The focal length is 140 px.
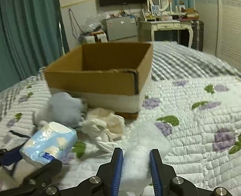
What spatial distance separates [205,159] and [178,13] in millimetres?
2367

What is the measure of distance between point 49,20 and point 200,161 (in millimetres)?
2299

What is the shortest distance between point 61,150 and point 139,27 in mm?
2158

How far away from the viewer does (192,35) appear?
6.454 ft

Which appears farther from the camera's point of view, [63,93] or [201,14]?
[201,14]

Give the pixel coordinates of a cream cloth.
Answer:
(105, 126)

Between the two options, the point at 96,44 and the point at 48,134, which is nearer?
the point at 48,134

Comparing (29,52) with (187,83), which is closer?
(187,83)

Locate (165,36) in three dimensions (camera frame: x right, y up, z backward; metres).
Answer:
(0.709, 1.041, -2.160)

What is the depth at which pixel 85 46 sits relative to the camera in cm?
42.2

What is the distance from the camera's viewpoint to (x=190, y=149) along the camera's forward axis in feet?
0.60

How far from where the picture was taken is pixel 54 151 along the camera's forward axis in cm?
15.2

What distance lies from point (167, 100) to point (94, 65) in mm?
249

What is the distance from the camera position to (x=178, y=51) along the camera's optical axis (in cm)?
53.4

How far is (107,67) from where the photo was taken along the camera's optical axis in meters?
0.43

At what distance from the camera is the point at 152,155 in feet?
0.34

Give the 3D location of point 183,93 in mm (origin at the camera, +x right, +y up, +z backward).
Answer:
(154, 13, -332)

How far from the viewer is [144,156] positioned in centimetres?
10.9
